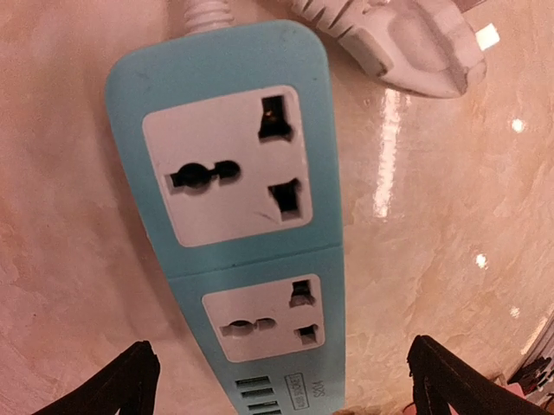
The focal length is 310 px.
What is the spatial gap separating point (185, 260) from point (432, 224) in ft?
0.332

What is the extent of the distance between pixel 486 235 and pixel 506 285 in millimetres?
58

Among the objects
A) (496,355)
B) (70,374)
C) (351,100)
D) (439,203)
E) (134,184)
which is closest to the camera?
(134,184)

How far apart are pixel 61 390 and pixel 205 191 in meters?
0.199

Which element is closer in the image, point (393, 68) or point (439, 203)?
point (393, 68)

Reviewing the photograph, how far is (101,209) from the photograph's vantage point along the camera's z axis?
0.098 metres

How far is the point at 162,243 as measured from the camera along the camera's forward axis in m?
0.071

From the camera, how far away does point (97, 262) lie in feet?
0.351

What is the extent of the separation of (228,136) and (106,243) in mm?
75

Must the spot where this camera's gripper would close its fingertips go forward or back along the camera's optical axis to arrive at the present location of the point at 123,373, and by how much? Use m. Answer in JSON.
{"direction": "back", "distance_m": 0.023}

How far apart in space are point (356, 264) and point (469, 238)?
0.061 m

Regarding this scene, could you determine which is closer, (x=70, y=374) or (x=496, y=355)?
(x=70, y=374)

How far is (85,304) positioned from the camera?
11.5 centimetres

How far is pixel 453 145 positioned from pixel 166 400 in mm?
205

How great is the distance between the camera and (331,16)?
0.217 feet

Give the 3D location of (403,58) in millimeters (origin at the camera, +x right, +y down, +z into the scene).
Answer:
(32, -39, 68)

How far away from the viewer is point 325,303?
88 mm

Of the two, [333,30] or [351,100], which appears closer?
[333,30]

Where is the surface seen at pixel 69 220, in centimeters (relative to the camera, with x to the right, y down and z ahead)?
(-7.9, 0.5, 9.8)

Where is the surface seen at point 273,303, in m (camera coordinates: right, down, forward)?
(-0.001, 0.027, 0.085)

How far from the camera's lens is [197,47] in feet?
0.176

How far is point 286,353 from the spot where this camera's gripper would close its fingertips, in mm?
3

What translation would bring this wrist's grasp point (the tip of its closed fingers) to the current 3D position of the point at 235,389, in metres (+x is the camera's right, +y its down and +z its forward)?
(-0.017, 0.019, 0.009)

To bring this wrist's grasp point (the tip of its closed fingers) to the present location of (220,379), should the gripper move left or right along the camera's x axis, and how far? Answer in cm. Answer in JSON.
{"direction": "left", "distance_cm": 2.2}

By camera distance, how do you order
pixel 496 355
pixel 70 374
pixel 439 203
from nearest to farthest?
1. pixel 439 203
2. pixel 70 374
3. pixel 496 355

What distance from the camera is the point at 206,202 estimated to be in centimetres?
6.8

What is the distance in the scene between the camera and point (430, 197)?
114mm
